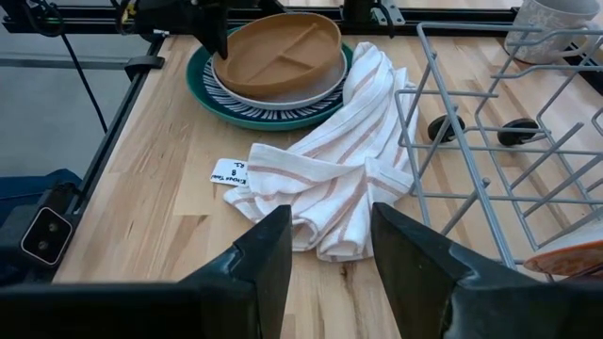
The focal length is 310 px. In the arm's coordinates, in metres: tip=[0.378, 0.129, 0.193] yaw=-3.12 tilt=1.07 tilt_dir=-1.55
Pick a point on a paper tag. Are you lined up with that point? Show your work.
Paper tag: pixel (229, 173)
Spot straight below the gripper: below the picture
Error right in the picture ≈ -0.097 m
Error up in the picture ≈ 0.177 m
Picture right, in the arm's axes = (cos(yaw), sin(yaw)) = (cos(-3.12), sin(-3.12)) = (-1.000, -0.022)
Picture up, in the arm's axes = (-sin(yaw), cos(yaw)) = (0.022, -1.000)
Move = error right × picture right + error up × picture up = -0.097 × (-1.000, -0.022) + 0.177 × (0.022, -1.000) = (0.101, -0.175) m
Target = tip + move = (0.378, 0.129) + (0.101, -0.175) = (0.479, -0.046) m
Length of the move = √(0.101² + (-0.175)²) = 0.202 m
Lined up (within 0.02 m)? 0.202 ≥ 0.02, so no
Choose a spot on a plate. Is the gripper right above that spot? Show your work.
Plate: pixel (282, 119)
Spot straight below the gripper: below the picture
Error right in the picture ≈ -0.036 m
Error up in the picture ≈ 0.239 m
Picture right, in the arm's axes = (cos(yaw), sin(yaw)) = (cos(-3.12), sin(-3.12)) = (-1.000, -0.022)
Picture up, in the arm's axes = (-sin(yaw), cos(yaw)) = (0.022, -1.000)
Move = error right × picture right + error up × picture up = -0.036 × (-1.000, -0.022) + 0.239 × (0.022, -1.000) = (0.041, -0.238) m
Target = tip + move = (0.378, 0.129) + (0.041, -0.238) = (0.419, -0.109) m
Length of the move = √(0.041² + (-0.238)²) = 0.242 m
Lined up (within 0.02 m)? 0.242 ≥ 0.02, so no
